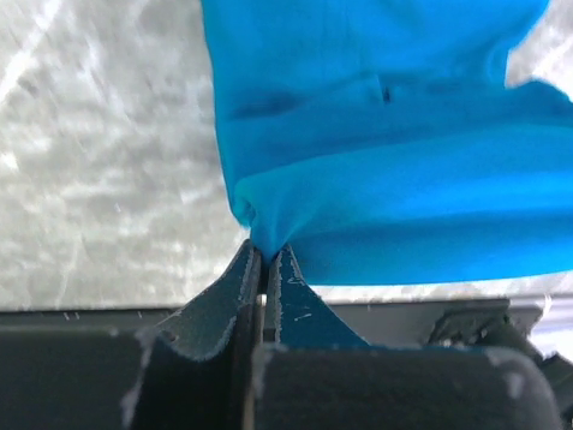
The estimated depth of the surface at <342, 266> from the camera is 15.8 centimeters.
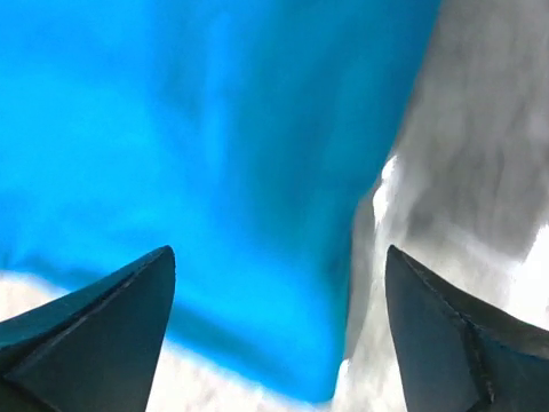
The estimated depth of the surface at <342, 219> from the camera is 16.4 centimeters.
